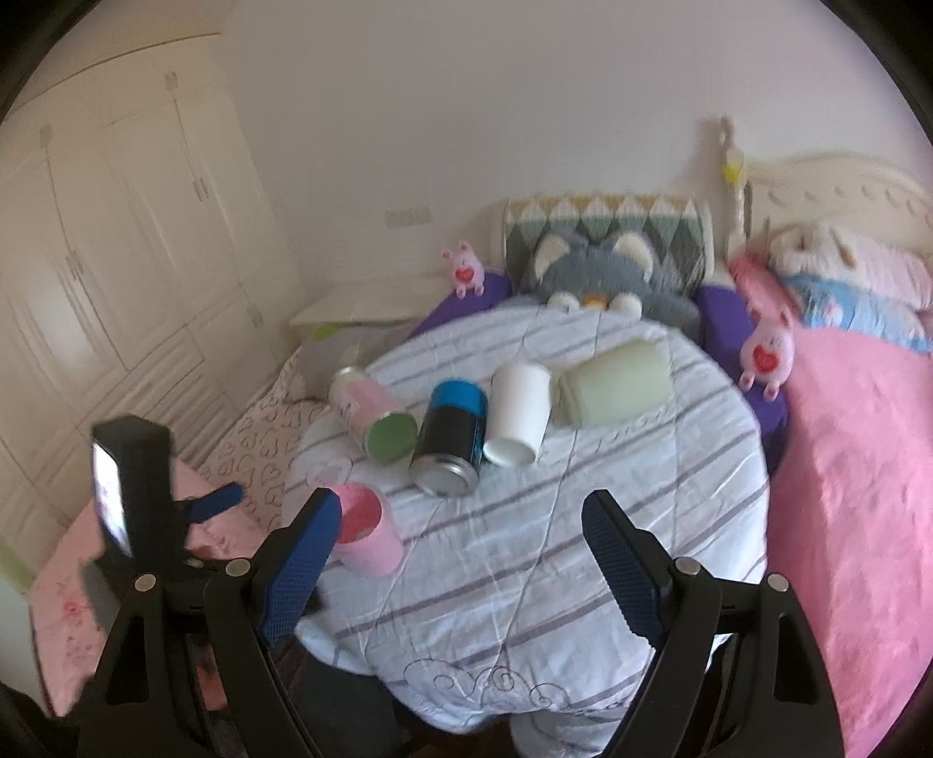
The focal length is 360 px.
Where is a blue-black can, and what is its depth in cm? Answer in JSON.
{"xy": [448, 451], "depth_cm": 31.3}
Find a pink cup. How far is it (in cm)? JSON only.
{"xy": [367, 546], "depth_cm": 25.2}
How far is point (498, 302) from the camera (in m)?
1.087
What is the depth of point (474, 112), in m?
1.034
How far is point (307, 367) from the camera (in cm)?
136.9
